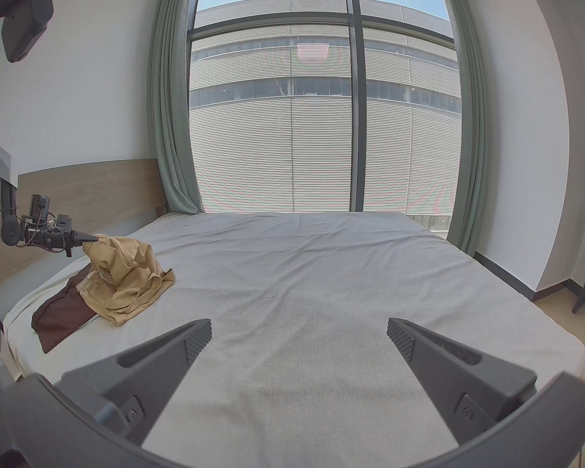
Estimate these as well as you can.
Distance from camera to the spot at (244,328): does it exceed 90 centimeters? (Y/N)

N.

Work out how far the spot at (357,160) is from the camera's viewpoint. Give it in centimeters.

132.4

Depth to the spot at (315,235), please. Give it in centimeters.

97.5

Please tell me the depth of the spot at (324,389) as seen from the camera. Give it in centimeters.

28.2

